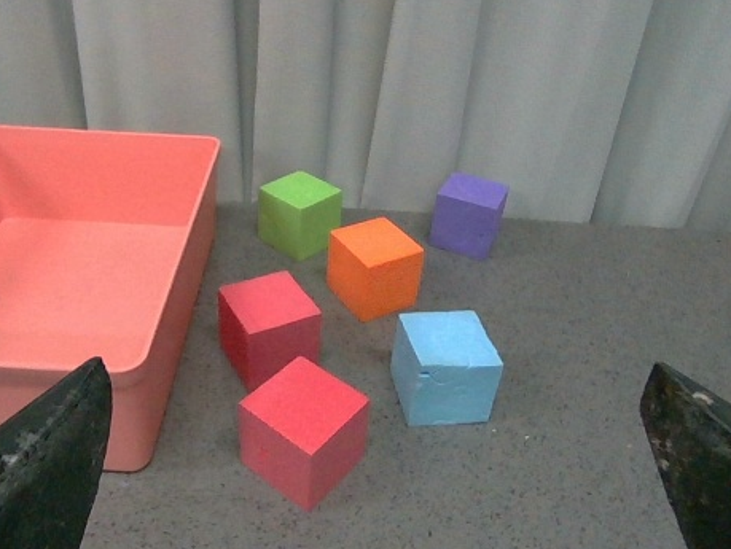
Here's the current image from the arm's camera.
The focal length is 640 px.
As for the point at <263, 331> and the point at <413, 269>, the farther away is the point at <413, 269>.
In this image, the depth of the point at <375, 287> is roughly 541 mm.
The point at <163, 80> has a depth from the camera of 635 mm.
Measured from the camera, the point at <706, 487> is 89 mm away.
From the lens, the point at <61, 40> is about 623 mm away.
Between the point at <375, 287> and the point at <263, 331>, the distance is 130 mm.
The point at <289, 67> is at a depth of 617 mm.
